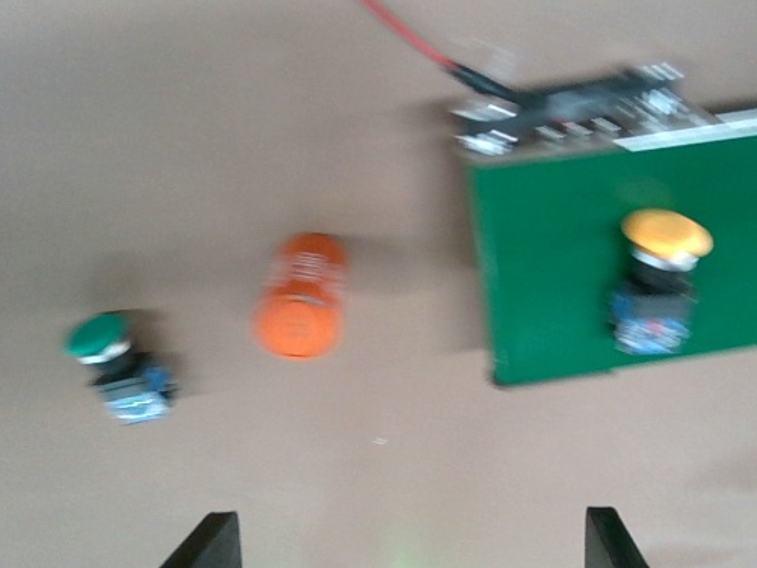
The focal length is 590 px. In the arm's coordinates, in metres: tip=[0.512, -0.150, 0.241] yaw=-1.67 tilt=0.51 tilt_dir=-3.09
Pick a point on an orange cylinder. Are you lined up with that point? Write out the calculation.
Orange cylinder: at (299, 310)
Spot straight below the gripper: (403, 182)
Gap right in the picture ≈ -0.060 m
Gap up in the picture ≈ -0.039 m
Picture right, in the arm's axes = (cos(yaw), sin(yaw)) = (cos(-1.67), sin(-1.67)) = (-0.099, -0.995)
Picture up, in the arm's axes = (-sin(yaw), cos(yaw)) = (0.995, -0.099)
Move = gap right · picture right + gap up · picture up = -0.060 · (-0.099, -0.995) + (-0.039) · (0.995, -0.099) = (-0.033, 0.064) m
Goal = tip + move = (0.512, -0.150) + (-0.033, 0.064) = (0.479, -0.086) m
Distance to move = √((-0.033)² + 0.064²) = 0.072 m
Lined up (within 0.02 m)? 0.072 ≥ 0.02, so no
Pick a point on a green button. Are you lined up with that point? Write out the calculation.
Green button: at (108, 328)
Spot straight below the gripper: (403, 182)
Gap right in the picture ≈ -0.202 m
Gap up in the picture ≈ -0.084 m
Picture right, in the arm's axes = (cos(yaw), sin(yaw)) = (cos(-1.67), sin(-1.67)) = (-0.099, -0.995)
Picture up, in the arm's axes = (-sin(yaw), cos(yaw)) = (0.995, -0.099)
Move = gap right · picture right + gap up · picture up = -0.202 · (-0.099, -0.995) + (-0.084) · (0.995, -0.099) = (-0.064, 0.209) m
Goal = tip + move = (0.512, -0.150) + (-0.064, 0.209) = (0.448, 0.059) m
Distance to move = √((-0.064)² + 0.209²) = 0.219 m
Lined up (within 0.02 m)? 0.219 ≥ 0.02, so no
